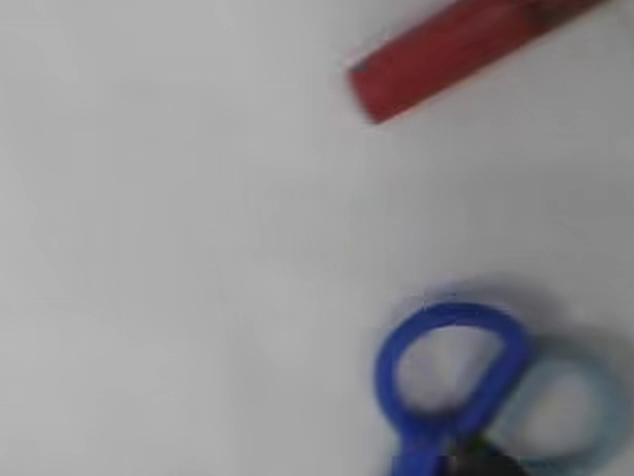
Does the spot at pixel [409, 337] fall at a range of less than 10 cm from the camera? (yes/no)
Answer: no
quick q: the spot at pixel [17, 231] under 10 cm from the cam? (yes/no)
Answer: no
Judging from the image, how far is the spot at pixel [141, 135] from the spot at pixel [19, 193]? (in centimetres)
Answer: Roughly 3.3 cm.
distance camera the spot at pixel [19, 193]
(in centimetres)
Answer: Roughly 21.6 cm.
depth from camera for the spot at pixel [191, 41]
(in centimetres)
Answer: I'd estimate 19.9 cm.
